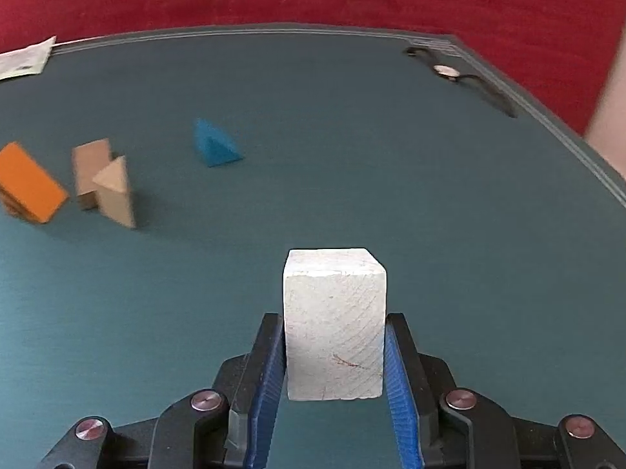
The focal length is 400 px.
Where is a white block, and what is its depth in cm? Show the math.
Location: (333, 290)
Opposite edges: (285, 325), (384, 323)
Span in pixels = √((384 - 285)² + (325 - 323)²) = 99 px
True span ≈ 2.9 cm
Distance = focal length · true span / span in pixels = 400 · 2.9 / 99 = 11.7 cm
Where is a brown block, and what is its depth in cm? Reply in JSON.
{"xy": [93, 156], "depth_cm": 23.9}
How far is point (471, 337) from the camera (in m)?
0.198
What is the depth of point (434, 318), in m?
0.204
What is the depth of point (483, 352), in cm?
19.1
